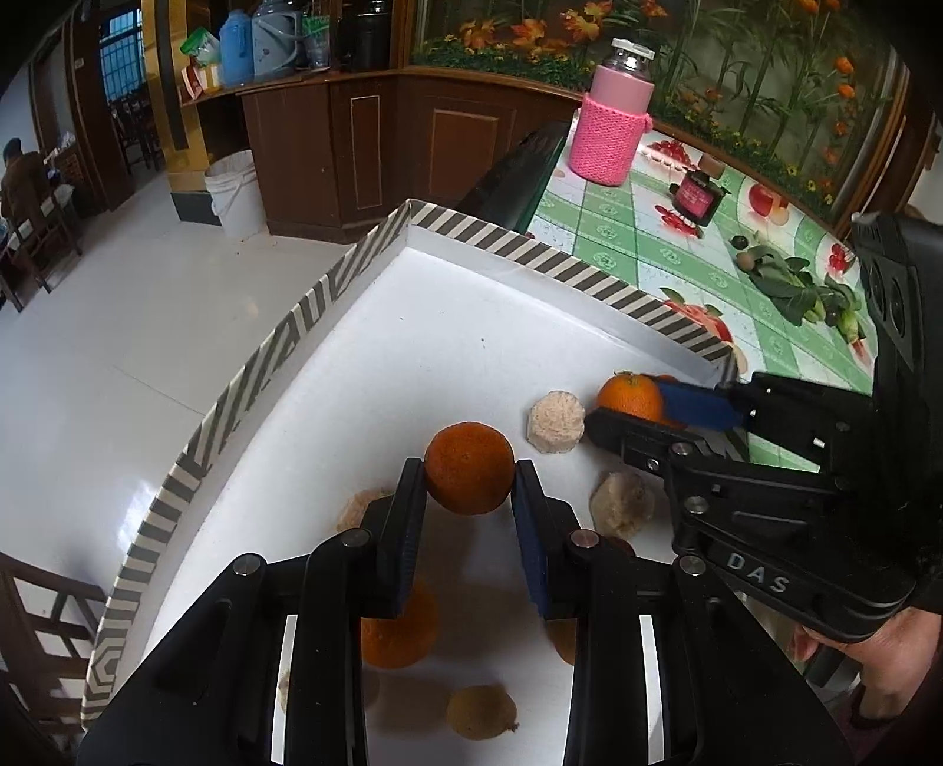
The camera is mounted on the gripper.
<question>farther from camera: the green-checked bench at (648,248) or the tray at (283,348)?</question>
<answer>the green-checked bench</answer>
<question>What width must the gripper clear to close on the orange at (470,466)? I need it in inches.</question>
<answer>1 inch</answer>
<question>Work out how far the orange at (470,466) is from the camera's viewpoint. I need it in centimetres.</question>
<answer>11 centimetres</answer>
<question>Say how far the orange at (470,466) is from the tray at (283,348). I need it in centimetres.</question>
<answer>9 centimetres</answer>
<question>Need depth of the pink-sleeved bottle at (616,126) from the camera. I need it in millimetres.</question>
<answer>295 millimetres</answer>
